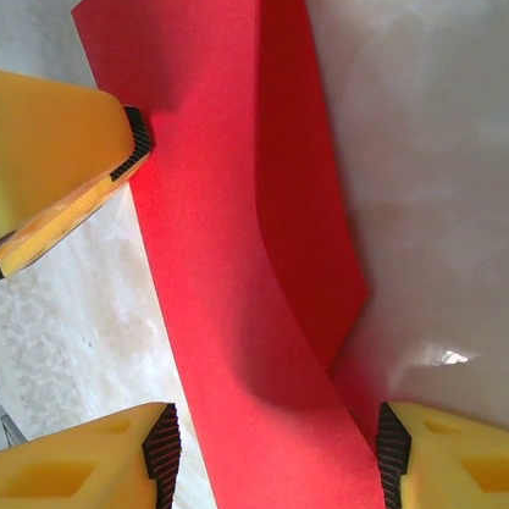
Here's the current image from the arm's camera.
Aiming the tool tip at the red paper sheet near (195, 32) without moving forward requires 1.9 centimeters left and 6.8 centimeters up.
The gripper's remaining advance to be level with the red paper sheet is 5.3 centimeters.
